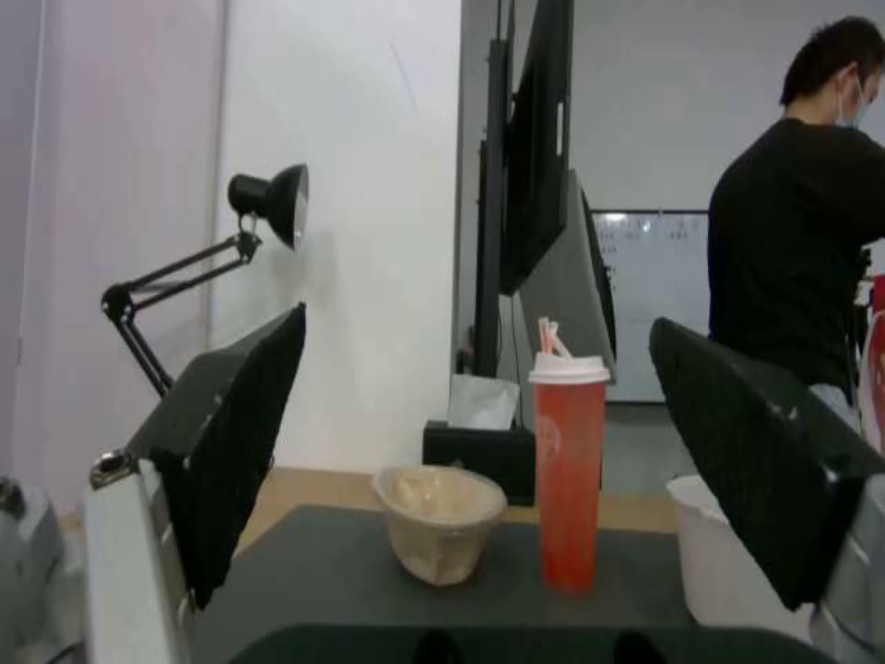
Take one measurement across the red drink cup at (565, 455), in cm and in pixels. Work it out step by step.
Physical size ≈ 7.1 cm
Edge pixels: (535, 453), (601, 458)
Size in pixels = √((601 - 535)² + (458 - 453)²) = 66 px
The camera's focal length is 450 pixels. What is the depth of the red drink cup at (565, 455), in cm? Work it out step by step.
Distance from the camera = focal length · physical size / size in pixels = 450 · 7.1 / 66 = 48.4 cm
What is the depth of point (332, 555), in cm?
53.3
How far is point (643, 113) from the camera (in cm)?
306.8
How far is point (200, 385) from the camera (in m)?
0.092
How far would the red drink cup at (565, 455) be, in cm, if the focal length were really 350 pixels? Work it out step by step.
Distance from the camera = focal length · physical size / size in pixels = 350 · 7.1 / 66 = 37.7 cm
